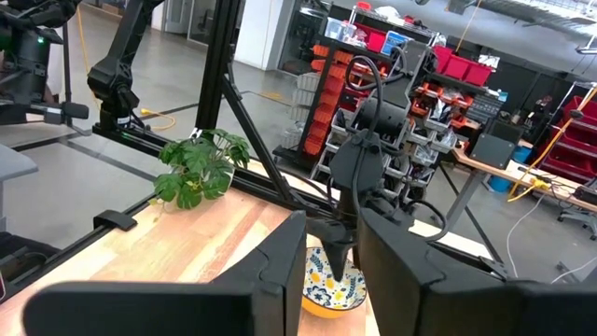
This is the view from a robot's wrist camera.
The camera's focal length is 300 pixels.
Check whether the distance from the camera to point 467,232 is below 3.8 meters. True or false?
True
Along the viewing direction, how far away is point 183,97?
3.76 meters
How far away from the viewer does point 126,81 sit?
0.69 meters
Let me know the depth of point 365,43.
2.58 meters
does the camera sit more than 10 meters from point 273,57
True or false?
False
